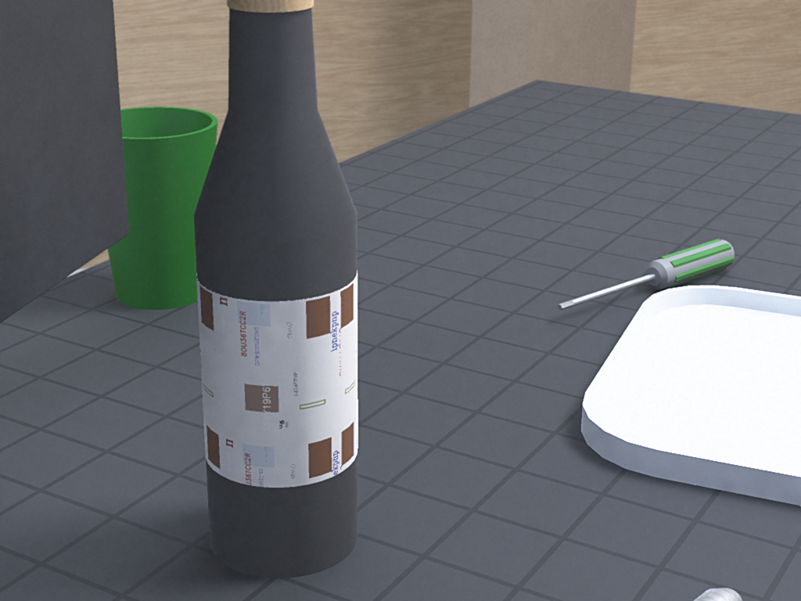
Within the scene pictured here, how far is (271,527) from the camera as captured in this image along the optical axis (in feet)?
1.659

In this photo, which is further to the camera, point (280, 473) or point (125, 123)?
point (125, 123)

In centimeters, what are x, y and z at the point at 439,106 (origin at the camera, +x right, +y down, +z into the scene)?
(9.7, -48.9, 334.6)

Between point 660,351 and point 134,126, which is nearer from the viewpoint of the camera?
point 660,351

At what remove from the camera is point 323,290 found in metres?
0.477

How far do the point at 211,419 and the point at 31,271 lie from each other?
89 mm

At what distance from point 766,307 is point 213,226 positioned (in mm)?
406

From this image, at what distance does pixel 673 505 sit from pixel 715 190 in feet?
1.568

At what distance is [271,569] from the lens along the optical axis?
51.2 centimetres

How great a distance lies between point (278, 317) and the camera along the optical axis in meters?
0.473

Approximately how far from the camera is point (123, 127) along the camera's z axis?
2.560ft

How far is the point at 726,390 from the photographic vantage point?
0.668 meters

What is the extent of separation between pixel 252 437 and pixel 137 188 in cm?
27.9

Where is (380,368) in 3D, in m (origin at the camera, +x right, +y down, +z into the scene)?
(-0.010, 0.035, 0.696)

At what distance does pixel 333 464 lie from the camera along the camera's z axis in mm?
506

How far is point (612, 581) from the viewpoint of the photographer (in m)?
0.514

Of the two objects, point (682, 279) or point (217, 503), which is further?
point (682, 279)

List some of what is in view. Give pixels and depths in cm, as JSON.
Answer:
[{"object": "cup", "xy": [161, 204], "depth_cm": 73.7}]
